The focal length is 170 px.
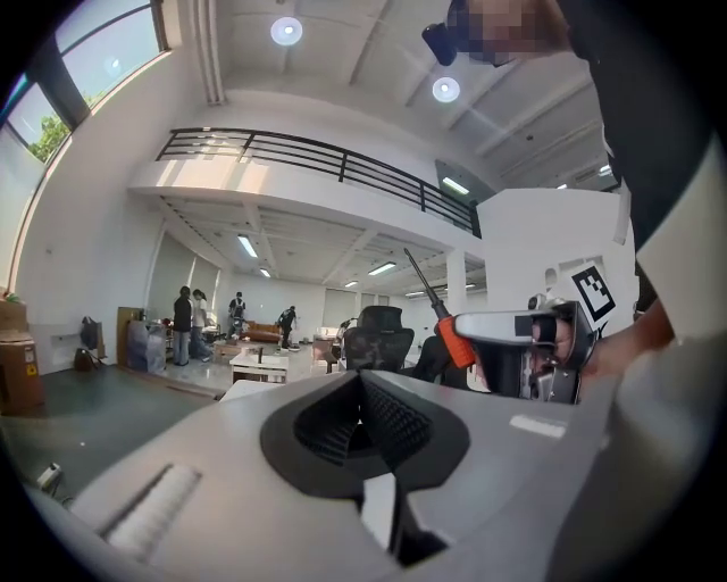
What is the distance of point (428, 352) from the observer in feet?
4.430

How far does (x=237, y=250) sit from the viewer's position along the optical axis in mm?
4338

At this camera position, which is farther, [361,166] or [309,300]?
[309,300]

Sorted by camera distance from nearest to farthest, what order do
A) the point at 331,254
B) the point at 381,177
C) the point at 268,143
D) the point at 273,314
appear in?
the point at 268,143 < the point at 381,177 < the point at 331,254 < the point at 273,314

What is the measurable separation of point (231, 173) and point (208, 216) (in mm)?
1574

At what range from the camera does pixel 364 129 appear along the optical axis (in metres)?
2.886

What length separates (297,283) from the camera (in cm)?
593.7

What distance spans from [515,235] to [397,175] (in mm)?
2619

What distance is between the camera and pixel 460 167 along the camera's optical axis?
3.656 meters

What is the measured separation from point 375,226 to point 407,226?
48.9cm

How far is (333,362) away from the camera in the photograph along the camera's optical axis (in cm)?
128.9

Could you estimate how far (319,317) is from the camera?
19.918 feet

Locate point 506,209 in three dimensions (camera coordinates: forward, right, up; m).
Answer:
(2.765, 3.070, 1.646)

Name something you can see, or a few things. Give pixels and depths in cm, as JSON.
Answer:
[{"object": "screwdriver", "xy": [454, 338], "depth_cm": 16.1}]

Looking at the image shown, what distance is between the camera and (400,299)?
6765 mm

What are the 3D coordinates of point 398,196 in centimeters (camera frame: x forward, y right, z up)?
(276.1, 67.3, 161.6)

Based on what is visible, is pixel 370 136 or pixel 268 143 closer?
pixel 268 143

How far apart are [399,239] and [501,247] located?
2160 mm
